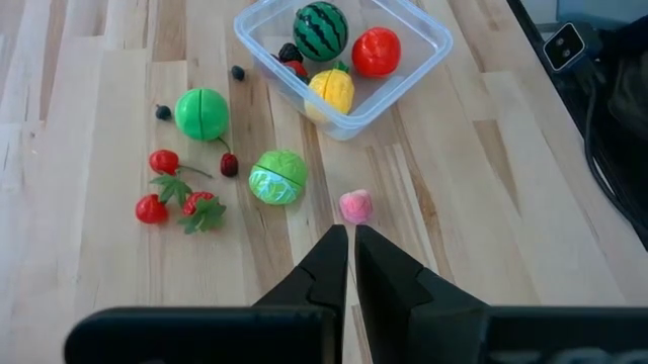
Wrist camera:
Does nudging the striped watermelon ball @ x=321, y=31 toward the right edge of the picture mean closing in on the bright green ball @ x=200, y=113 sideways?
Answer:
no
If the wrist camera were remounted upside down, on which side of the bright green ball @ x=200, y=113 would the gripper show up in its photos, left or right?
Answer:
left
